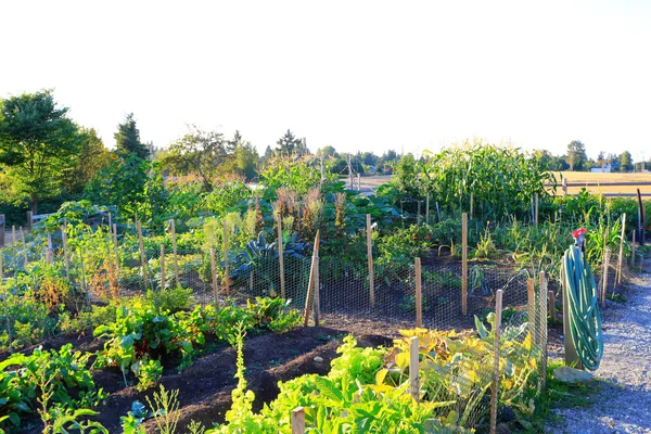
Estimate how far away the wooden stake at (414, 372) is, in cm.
265.2
